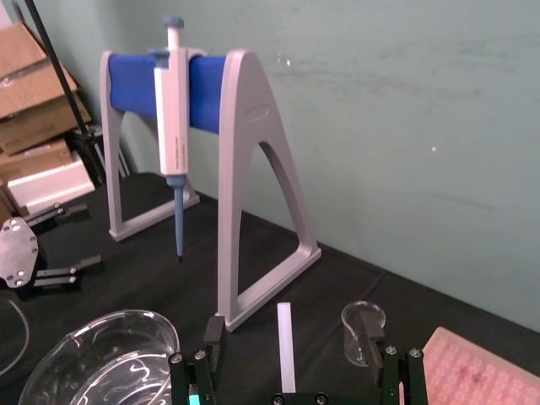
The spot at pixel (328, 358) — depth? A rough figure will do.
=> about 13 in
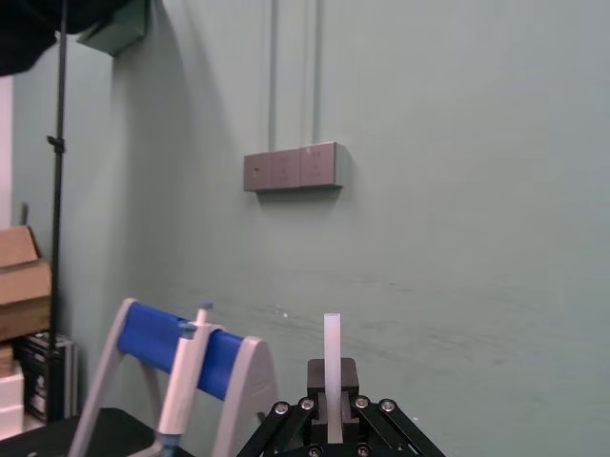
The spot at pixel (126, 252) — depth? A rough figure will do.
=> about 51 in
